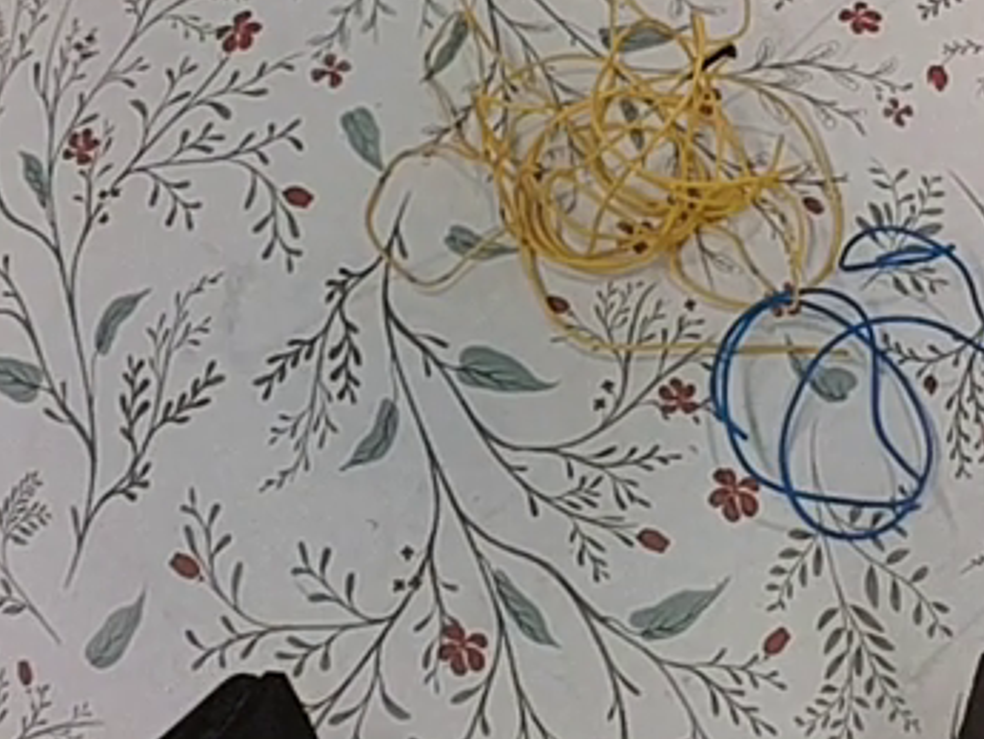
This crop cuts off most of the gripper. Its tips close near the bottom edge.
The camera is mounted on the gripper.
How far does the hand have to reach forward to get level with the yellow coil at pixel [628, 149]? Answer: 263 mm.
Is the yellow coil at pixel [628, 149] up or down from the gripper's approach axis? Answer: Down.
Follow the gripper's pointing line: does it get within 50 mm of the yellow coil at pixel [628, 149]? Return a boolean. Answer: True
